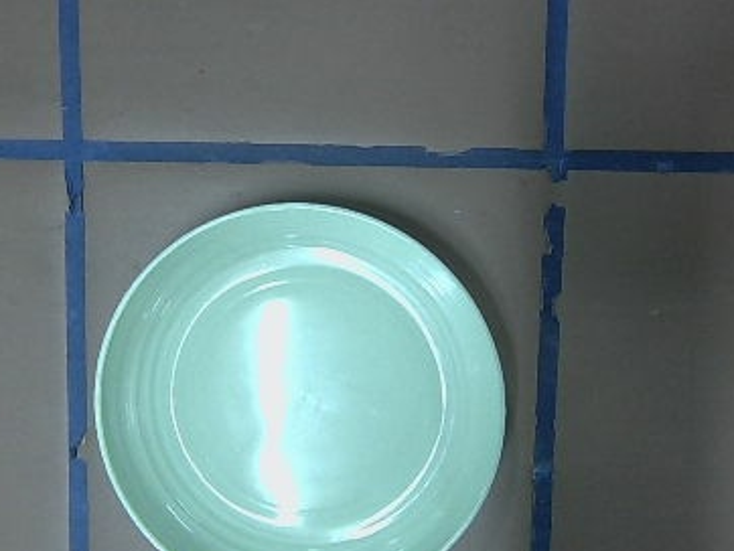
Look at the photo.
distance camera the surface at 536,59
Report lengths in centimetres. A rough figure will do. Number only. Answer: 46
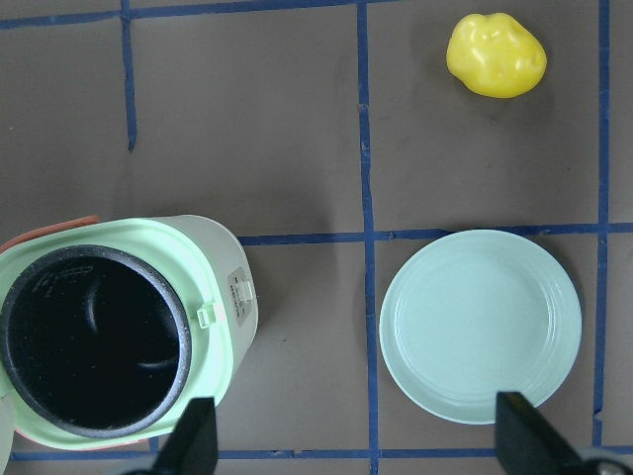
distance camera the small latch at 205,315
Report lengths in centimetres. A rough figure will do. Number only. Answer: 32
